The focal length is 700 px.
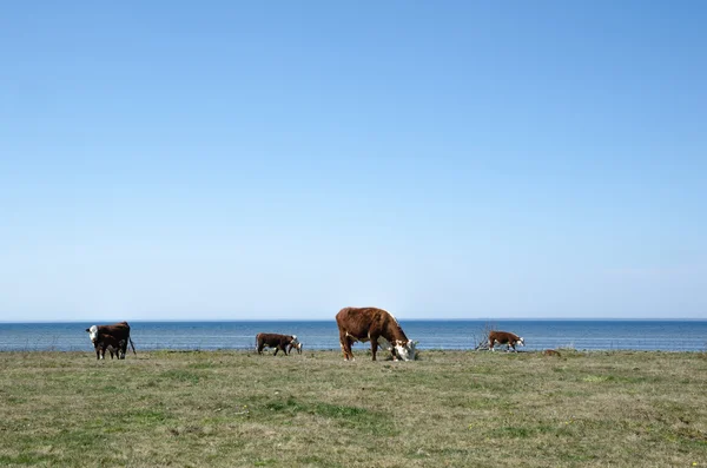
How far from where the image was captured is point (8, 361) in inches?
1326

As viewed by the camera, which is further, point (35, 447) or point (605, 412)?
point (605, 412)

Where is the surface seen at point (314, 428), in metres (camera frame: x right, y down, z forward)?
(-0.90, 4.42, 15.86)

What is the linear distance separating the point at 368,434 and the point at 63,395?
10.3 m

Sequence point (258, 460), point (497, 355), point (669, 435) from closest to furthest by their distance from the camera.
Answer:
point (258, 460) → point (669, 435) → point (497, 355)

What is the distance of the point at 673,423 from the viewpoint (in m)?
16.8

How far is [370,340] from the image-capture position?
116 feet

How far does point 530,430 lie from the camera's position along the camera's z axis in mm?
15680

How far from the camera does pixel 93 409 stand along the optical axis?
59.4 feet

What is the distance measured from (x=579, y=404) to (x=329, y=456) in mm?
8990

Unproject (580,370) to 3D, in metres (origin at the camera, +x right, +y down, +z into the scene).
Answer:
(9.40, 5.66, 28.89)

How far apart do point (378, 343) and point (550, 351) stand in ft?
42.1

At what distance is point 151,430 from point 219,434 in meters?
1.56

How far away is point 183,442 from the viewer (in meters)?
14.3

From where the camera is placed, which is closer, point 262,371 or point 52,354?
point 262,371

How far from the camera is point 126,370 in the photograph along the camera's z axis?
28.0 metres

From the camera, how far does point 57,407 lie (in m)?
18.4

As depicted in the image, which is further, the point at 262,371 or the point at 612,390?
the point at 262,371

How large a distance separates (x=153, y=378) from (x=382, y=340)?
13.6 meters

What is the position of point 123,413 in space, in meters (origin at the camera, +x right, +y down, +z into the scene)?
(-5.80, 4.51, 17.55)

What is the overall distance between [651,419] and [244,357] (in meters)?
24.1

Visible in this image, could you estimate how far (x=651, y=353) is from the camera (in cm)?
4294

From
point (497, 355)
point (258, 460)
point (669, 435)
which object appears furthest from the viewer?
point (497, 355)
